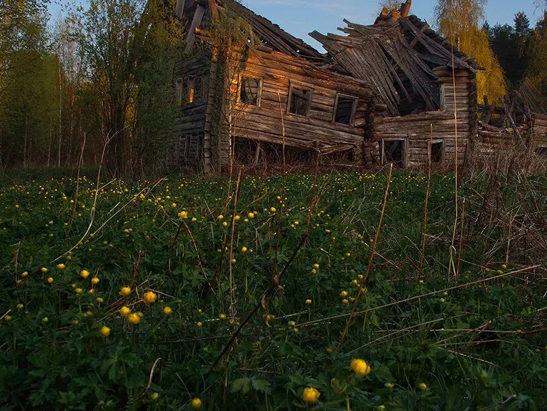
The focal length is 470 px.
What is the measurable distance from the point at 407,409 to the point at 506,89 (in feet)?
121

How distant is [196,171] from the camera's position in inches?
693

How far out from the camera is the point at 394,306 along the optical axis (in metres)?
3.39

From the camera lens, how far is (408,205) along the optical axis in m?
7.07

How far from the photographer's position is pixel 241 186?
788 centimetres

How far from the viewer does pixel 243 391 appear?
66.4 inches

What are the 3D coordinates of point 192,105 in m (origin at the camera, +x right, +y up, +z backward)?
(-3.09, 3.87, -18.35)

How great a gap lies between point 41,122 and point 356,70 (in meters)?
21.3

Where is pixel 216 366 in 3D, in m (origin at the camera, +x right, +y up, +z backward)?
(-0.24, -0.71, -2.14)

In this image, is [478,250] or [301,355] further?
[478,250]

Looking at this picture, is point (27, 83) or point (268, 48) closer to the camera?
point (268, 48)

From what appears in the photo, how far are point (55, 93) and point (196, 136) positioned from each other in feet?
63.3

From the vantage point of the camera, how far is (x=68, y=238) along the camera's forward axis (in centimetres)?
450

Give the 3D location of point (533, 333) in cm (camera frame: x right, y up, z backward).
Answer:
(164, -81, -283)

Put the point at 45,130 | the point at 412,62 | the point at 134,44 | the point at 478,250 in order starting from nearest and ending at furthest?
the point at 478,250 < the point at 134,44 < the point at 412,62 < the point at 45,130

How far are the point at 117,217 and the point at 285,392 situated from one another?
3.79 meters

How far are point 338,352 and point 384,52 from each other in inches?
885

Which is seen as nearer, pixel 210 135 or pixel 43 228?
pixel 43 228

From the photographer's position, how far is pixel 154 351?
2352 mm

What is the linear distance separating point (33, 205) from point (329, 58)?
15553 mm

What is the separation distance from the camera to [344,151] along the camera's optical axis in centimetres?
2013

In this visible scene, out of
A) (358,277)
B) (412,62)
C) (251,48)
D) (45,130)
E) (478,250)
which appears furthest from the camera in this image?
(45,130)

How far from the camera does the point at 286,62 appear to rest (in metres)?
17.9
